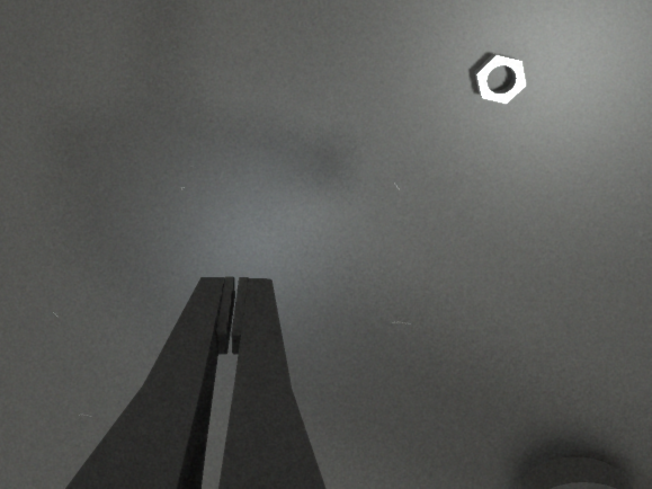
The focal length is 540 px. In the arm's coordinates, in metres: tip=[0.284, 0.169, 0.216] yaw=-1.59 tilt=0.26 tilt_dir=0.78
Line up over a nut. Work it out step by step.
Nut: pixel (512, 86)
Going straight down, the gripper lands at: (315, 149)
Error right in the image ≈ 0.075 m
Error up in the image ≈ 0.032 m
Image right, in the arm's axes = (cos(yaw), sin(yaw)) = (cos(-1.59), sin(-1.59)) = (-0.019, -1.000)
Image up, in the arm's axes = (-sin(yaw), cos(yaw)) = (1.000, -0.019)
Move = error right × image right + error up × image up = 0.075 × (-0.019, -1.000) + 0.032 × (1.000, -0.019) = (0.031, -0.076) m
Target = tip + move = (0.284, 0.169) + (0.031, -0.076) = (0.315, 0.093) m
Length of the move = √(0.031² + (-0.076)²) = 0.082 m
Lined up already (within 0.02 m)? 0.082 ≥ 0.02, so no
